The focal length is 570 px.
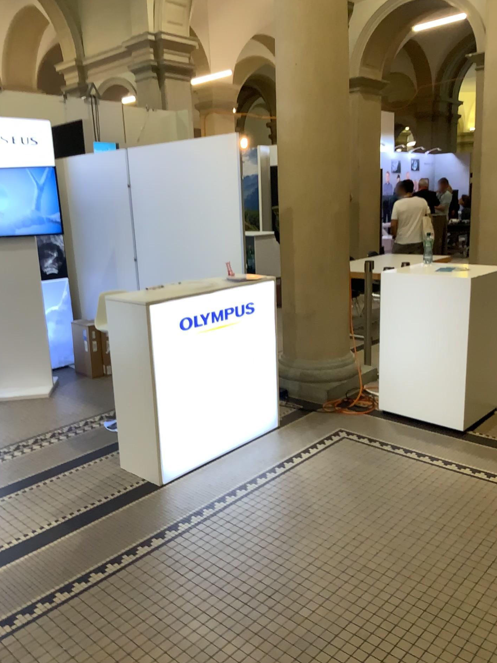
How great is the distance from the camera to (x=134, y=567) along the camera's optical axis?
7.84ft

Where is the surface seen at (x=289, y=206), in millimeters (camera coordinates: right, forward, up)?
(305, 4134, 920)

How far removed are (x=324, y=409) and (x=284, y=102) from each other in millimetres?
2209

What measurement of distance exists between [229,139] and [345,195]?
955 millimetres

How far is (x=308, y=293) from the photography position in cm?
428

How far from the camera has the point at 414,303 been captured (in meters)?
3.65

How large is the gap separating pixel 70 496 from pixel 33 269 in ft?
7.37

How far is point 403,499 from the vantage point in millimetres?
2831

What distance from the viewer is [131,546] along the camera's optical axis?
8.29 ft

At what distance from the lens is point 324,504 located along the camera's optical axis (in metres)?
2.81

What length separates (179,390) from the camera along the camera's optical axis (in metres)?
3.11

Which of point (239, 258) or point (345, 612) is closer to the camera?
point (345, 612)

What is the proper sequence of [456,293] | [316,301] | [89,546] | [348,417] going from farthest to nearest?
[316,301] > [348,417] > [456,293] > [89,546]

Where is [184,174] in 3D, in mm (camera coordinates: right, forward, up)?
(-476, 4199, 1169)

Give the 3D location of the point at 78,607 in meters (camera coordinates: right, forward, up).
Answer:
(-0.65, 2.17, -1.06)

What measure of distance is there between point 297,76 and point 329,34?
39cm

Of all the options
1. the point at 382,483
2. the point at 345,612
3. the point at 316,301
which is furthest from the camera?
the point at 316,301

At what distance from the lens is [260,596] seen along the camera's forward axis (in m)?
2.18

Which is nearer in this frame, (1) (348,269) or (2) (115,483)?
(2) (115,483)

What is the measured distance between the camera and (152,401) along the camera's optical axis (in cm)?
299

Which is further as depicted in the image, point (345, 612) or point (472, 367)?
point (472, 367)

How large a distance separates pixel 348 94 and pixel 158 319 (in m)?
2.34

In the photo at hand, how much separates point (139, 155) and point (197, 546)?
316cm
